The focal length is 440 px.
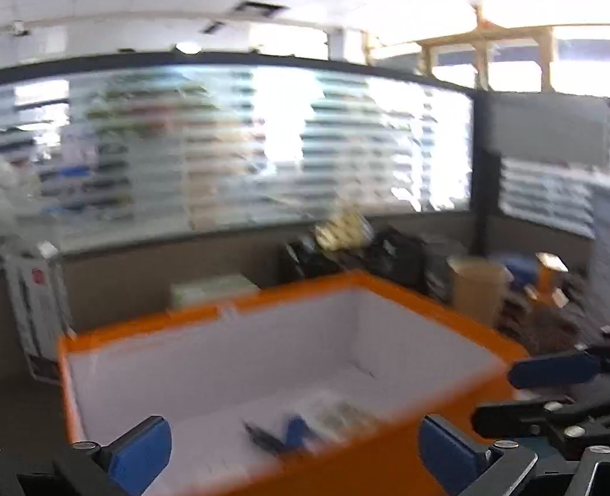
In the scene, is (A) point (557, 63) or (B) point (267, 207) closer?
(B) point (267, 207)

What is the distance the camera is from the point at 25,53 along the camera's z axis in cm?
376.8

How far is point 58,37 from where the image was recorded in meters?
3.91

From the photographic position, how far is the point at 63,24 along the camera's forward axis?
12.713 ft

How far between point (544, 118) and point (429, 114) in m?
0.19

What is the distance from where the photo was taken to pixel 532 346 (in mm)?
440

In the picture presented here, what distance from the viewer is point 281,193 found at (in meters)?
0.56

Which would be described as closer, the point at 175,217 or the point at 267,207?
the point at 175,217

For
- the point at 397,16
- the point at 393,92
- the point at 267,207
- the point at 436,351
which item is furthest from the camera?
the point at 397,16

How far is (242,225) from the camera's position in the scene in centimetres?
53.6

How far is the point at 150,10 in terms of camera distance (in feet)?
13.64

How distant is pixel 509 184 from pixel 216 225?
1.641 ft

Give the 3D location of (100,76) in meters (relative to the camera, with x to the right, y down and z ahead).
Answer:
(-0.220, -0.196, 0.416)

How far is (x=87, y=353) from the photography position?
295 mm

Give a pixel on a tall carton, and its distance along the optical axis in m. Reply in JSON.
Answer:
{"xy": [44, 310], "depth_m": 0.375}

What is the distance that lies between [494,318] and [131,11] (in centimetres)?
502.0

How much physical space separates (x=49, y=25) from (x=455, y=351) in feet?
17.11

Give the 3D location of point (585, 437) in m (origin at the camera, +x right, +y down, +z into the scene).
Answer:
(0.104, 0.064, 0.124)

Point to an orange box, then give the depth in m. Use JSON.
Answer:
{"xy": [459, 322], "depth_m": 0.329}
